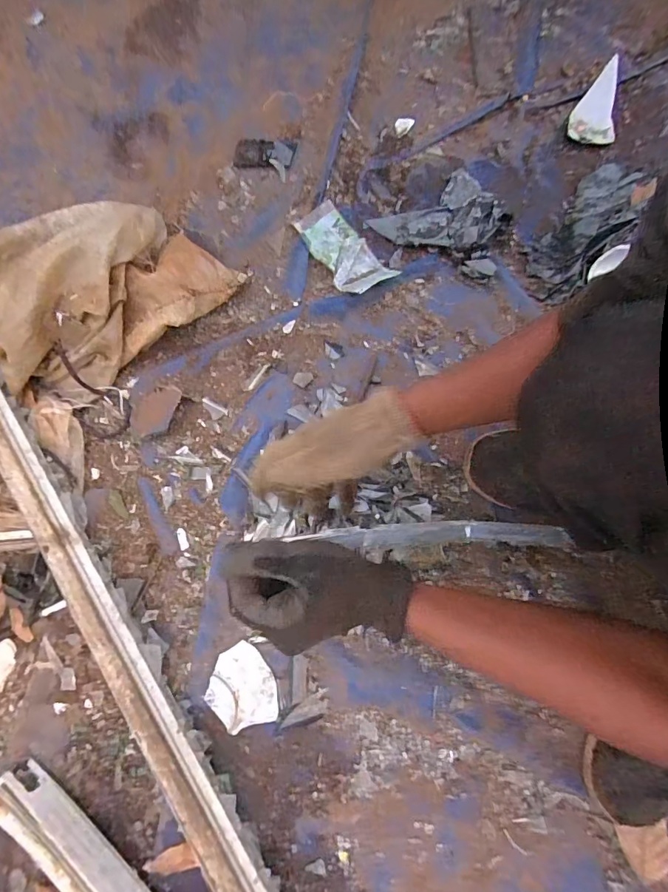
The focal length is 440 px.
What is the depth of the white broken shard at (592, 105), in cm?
71.8
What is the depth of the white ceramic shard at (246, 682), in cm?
53.1
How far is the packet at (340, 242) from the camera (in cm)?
66.0
